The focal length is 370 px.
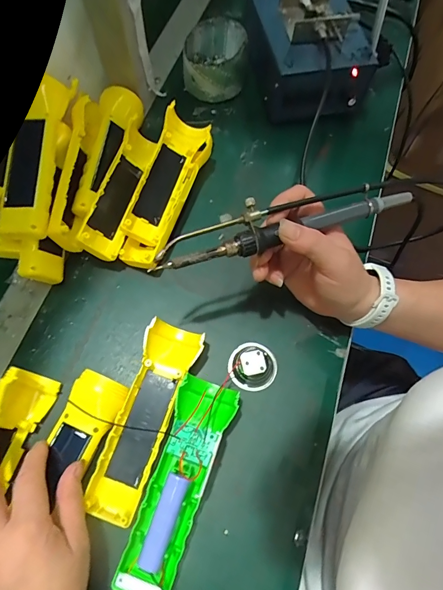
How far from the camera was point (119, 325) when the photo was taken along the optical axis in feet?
1.194

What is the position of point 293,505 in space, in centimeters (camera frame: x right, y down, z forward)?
(5.9, 17.5, 30.6)

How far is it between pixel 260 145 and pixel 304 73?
8.6 cm

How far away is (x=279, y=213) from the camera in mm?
287

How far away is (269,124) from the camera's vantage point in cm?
45.4

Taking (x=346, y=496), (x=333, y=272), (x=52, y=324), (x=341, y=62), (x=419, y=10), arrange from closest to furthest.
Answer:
(x=333, y=272), (x=346, y=496), (x=52, y=324), (x=341, y=62), (x=419, y=10)

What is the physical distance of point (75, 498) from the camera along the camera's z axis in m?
0.274

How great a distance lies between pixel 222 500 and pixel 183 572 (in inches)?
2.27

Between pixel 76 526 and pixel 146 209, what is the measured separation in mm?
283

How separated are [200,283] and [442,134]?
50.4 centimetres

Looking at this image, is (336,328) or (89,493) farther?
(336,328)

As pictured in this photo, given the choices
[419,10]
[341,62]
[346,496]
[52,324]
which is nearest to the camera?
[346,496]

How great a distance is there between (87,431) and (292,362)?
18.9 cm

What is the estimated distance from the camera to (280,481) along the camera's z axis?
1.019ft

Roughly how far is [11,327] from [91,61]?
300 millimetres

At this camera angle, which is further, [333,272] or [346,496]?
[346,496]

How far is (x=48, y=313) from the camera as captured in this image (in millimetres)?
362

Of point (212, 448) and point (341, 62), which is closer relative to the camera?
point (212, 448)

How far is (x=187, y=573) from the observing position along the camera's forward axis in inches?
11.29

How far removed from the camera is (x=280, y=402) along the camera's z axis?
33.4 centimetres

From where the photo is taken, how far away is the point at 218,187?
0.425 m

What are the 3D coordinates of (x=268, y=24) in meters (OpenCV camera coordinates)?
(0.053, -0.309, 0.421)

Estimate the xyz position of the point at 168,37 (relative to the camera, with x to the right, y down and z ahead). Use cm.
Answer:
(-7.2, -34.9, 49.9)
